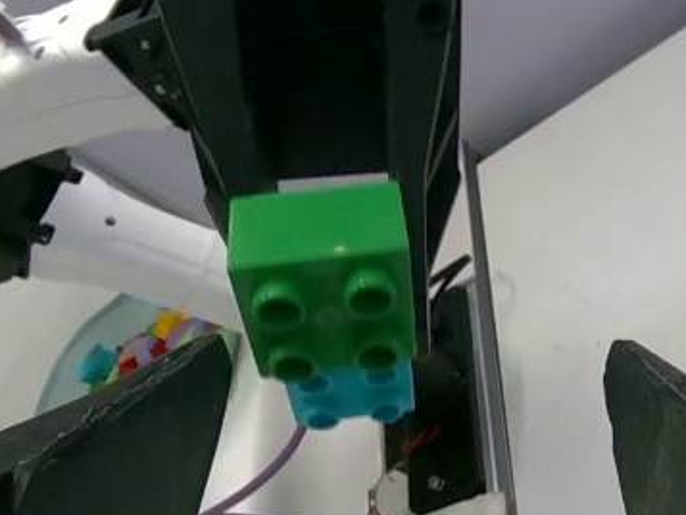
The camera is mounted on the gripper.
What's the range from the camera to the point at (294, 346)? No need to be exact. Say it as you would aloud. fifteen centimetres
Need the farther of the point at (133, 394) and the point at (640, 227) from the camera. the point at (640, 227)
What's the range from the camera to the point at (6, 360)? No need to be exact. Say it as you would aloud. one hundred sixty-eight centimetres
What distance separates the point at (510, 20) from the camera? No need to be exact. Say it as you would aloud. seventy-one centimetres
